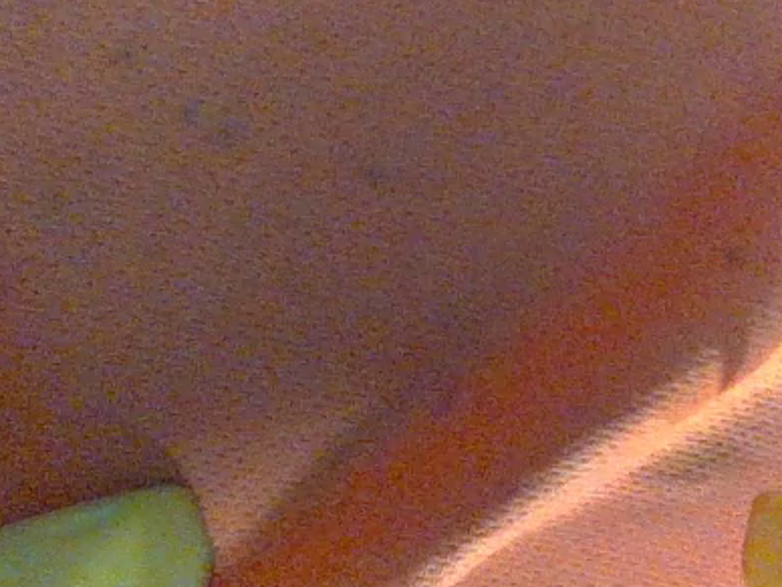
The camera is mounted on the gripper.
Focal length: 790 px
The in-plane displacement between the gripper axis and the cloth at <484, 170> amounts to 2mm right and 41mm up.
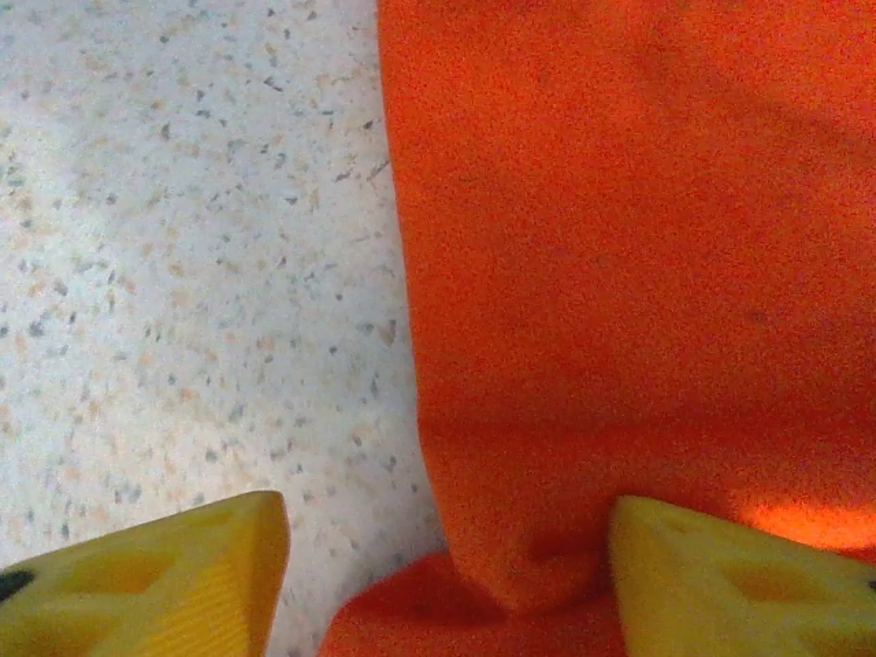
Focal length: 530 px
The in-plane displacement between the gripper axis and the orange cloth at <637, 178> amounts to 39mm right and 50mm up.
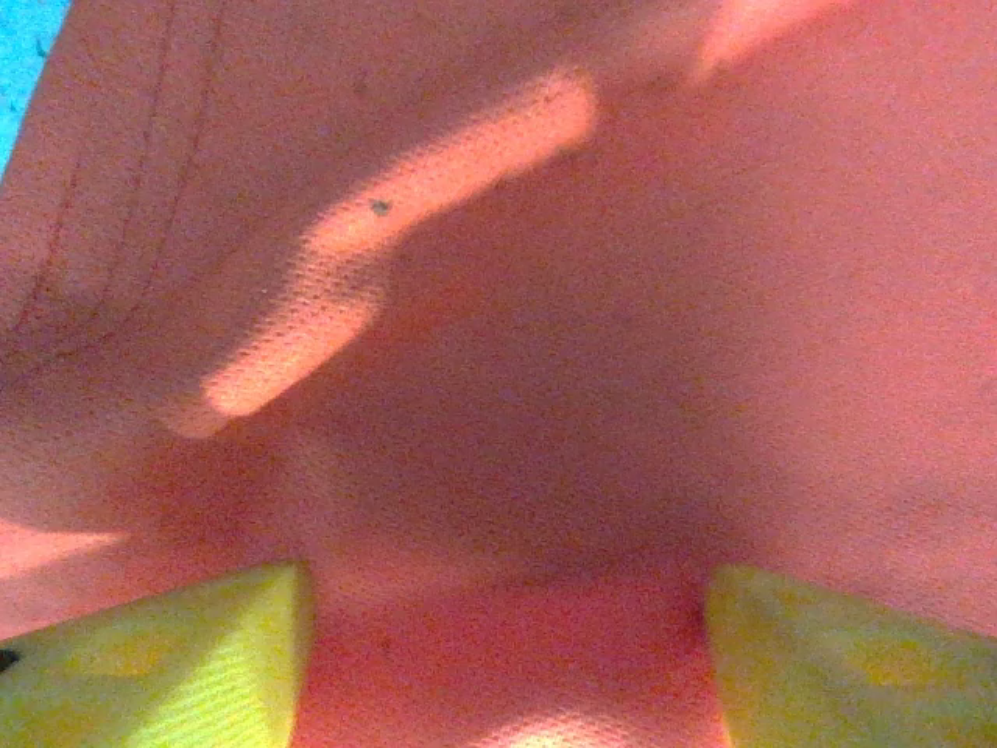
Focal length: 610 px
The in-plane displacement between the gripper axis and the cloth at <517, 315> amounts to 1mm right and 36mm up.
